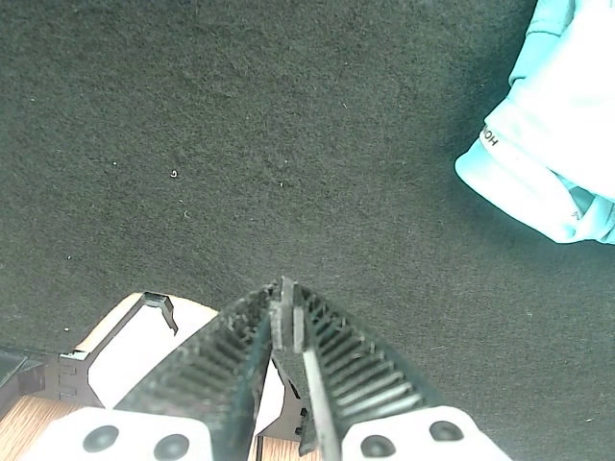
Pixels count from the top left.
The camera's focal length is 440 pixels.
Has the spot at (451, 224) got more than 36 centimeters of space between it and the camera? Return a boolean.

false

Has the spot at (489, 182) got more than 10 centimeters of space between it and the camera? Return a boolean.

true

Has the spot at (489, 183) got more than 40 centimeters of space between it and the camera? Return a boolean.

false

